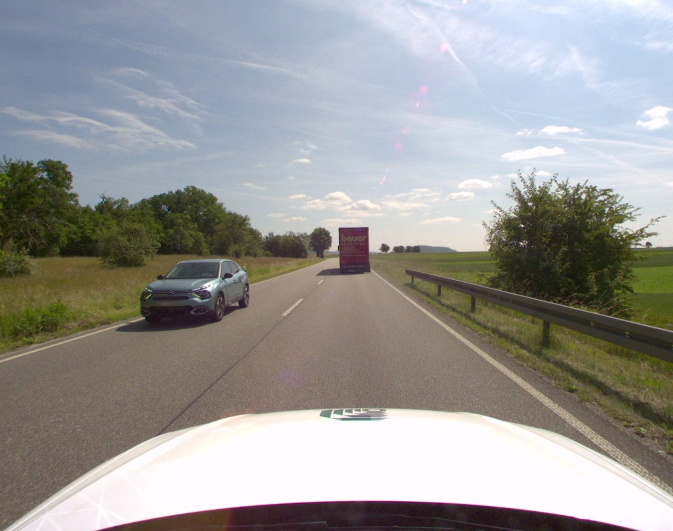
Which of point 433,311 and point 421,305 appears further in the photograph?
point 421,305

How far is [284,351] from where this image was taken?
6.75m

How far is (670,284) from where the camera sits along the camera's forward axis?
1583 inches

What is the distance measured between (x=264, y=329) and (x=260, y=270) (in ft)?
98.6

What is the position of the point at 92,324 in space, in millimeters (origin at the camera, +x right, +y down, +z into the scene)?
(-5643, 1330, 9662)

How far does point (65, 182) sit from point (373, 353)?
7959 centimetres

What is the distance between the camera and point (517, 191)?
1445 centimetres

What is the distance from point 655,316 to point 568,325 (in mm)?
22079

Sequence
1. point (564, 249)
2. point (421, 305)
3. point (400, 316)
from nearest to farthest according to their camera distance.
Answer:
point (400, 316), point (421, 305), point (564, 249)

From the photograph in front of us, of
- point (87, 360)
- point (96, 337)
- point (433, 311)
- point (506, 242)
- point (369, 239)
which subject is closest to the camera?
point (87, 360)

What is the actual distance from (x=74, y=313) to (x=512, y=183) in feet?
46.4

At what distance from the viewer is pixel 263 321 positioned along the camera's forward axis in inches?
393

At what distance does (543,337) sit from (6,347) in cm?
925

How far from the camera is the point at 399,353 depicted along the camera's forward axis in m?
6.40

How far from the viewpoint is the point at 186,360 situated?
249 inches

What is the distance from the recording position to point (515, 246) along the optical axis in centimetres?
1567

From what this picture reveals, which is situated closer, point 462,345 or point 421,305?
point 462,345

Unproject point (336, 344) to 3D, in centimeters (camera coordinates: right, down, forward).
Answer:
(1, 134, 704)

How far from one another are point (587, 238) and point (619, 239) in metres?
1.19

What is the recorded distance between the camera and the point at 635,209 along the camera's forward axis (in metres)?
15.0

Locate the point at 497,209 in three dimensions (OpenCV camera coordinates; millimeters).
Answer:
(5990, -2036, 14838)

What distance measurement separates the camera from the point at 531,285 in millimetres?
13234

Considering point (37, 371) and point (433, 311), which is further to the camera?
point (433, 311)
